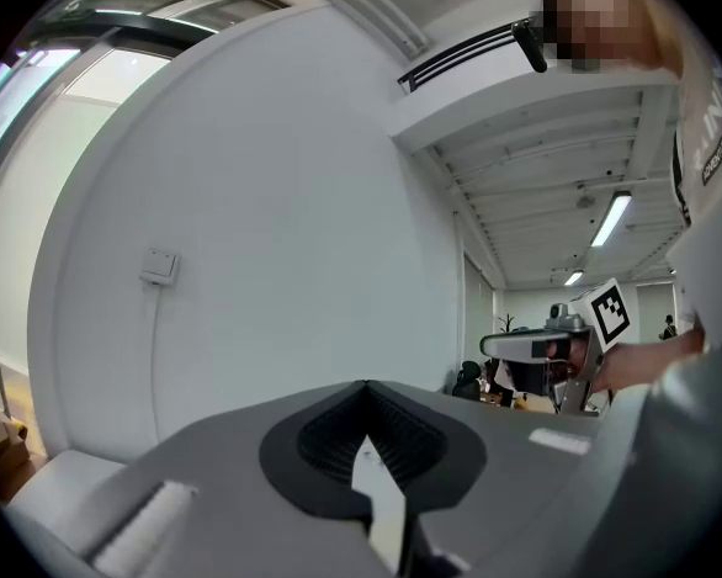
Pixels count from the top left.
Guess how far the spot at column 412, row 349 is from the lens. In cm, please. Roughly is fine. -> 101 cm
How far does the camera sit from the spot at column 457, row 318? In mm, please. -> 1580 mm
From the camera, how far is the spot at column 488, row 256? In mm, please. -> 2754 mm
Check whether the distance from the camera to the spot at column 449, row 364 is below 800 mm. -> No
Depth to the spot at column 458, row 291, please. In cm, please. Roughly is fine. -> 164 cm
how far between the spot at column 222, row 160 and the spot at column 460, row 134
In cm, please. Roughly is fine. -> 167 cm
